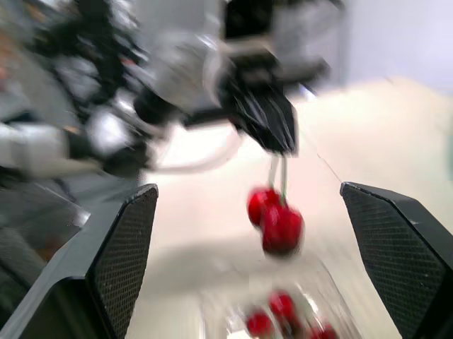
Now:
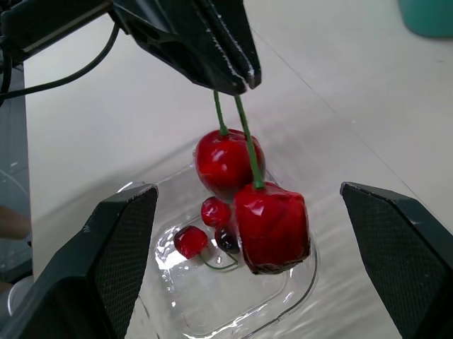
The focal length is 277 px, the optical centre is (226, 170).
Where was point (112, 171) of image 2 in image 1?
[192, 238]
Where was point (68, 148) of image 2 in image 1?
[161, 214]
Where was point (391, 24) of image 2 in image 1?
[430, 169]
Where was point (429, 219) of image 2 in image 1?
on the gripper
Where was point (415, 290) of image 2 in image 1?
on the gripper
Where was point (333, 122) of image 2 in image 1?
hidden
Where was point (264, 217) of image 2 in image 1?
moved
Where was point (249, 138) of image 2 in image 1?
moved
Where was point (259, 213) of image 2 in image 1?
moved
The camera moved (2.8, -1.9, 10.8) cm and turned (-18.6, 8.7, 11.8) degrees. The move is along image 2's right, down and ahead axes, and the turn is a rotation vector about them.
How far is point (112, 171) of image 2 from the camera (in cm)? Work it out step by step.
Same point in image 1: (192, 238)
Lens distortion: small
With the camera's turn undone = (192, 238) rotated by (18.6, -8.7, -11.8) degrees = (155, 158)
Parallax in x = 155 - 112 = 43 px
Pixels from centre = 155 - 226 = -71 px
Depth = (focal length · move right - pixels from centre · move ahead) / parallax = (277 · 2.8 - (-71) · 10.8) / 43 = (775.6 - (-766.8)) / 43 = 1542.4 / 43 = 35.9 cm
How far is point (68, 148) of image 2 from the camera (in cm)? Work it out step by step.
Same point in image 1: (161, 214)
Lens distortion: small
With the camera's turn undone = (161, 214) rotated by (18.6, -8.7, -11.8) degrees = (117, 141)
Parallax in x = 117 - 68 = 49 px
Pixels from centre = 117 - 226 = -109 px
Depth = (focal length · move right - pixels from centre · move ahead) / parallax = (277 · 2.8 - (-109) · 10.8) / 49 = (775.6 - (-1177.2)) / 49 = 1952.8 / 49 = 39.9 cm
